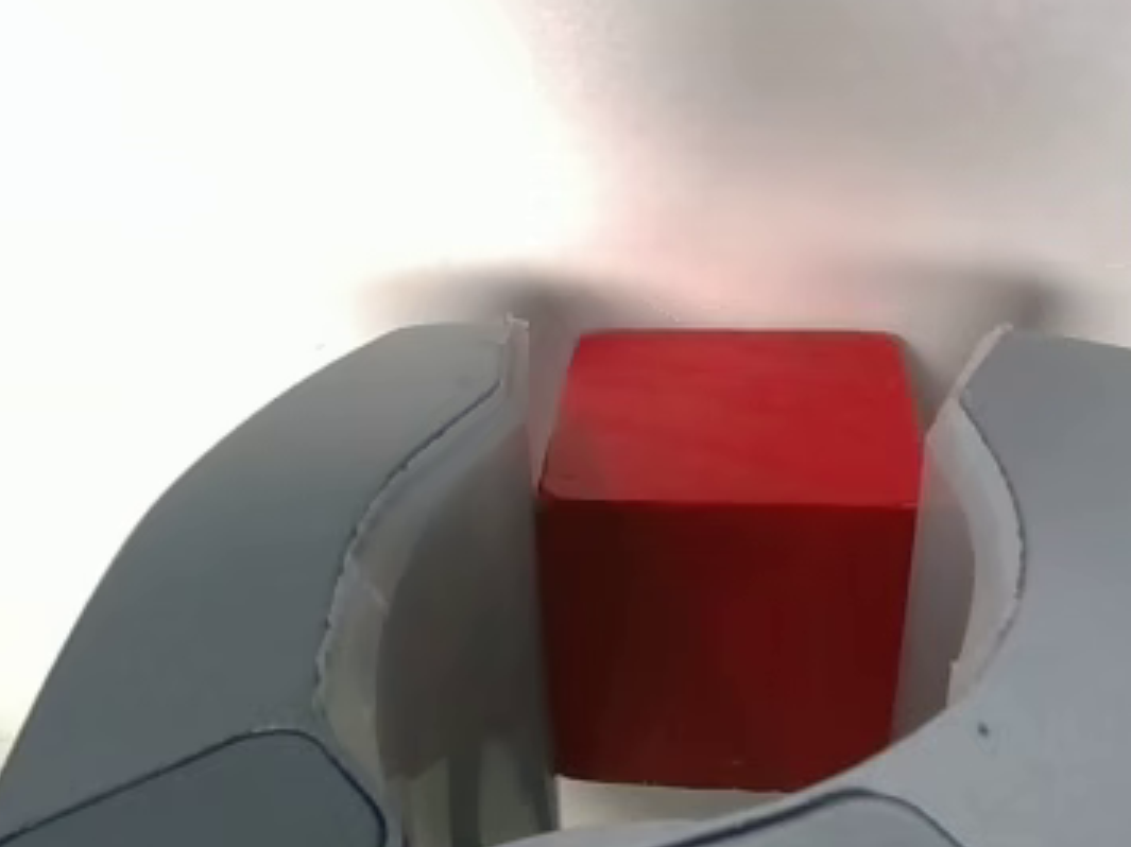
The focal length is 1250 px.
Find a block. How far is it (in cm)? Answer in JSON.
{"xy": [731, 472], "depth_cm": 12.4}
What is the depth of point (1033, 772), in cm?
6.4
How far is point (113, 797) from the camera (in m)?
0.07
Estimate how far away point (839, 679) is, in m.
0.13
